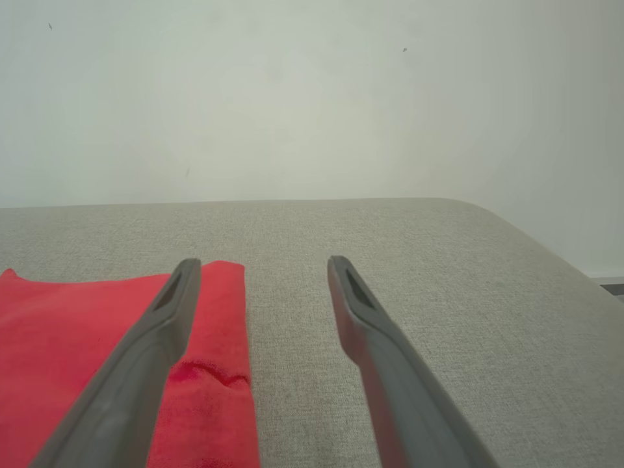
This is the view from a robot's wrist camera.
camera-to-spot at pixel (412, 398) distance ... 6.3cm
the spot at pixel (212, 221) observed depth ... 38.5cm
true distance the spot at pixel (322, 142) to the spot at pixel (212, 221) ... 31.2cm
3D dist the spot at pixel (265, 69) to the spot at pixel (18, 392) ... 55.0cm
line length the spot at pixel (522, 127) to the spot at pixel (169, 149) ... 66.9cm
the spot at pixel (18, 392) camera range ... 14.3cm
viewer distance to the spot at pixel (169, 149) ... 58.2cm
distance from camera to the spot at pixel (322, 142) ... 61.6cm
